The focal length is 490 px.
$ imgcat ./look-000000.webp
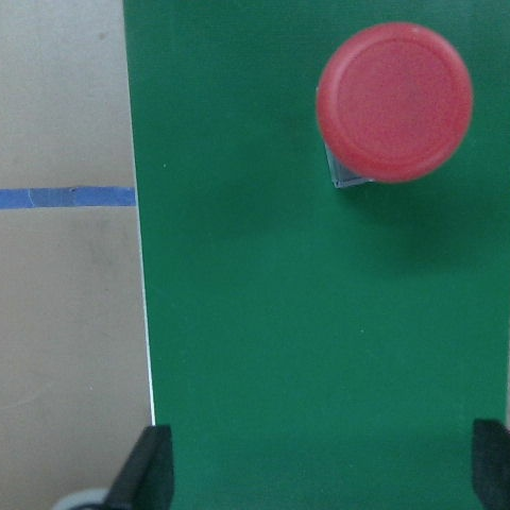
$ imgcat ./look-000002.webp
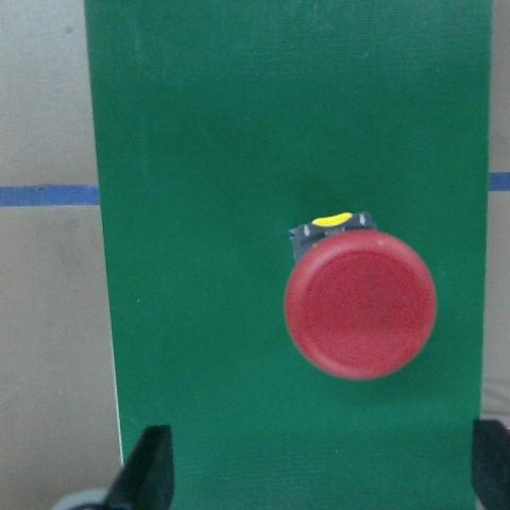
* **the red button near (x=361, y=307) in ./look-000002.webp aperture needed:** 1.9 in
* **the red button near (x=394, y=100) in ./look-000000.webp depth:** 5.0 in
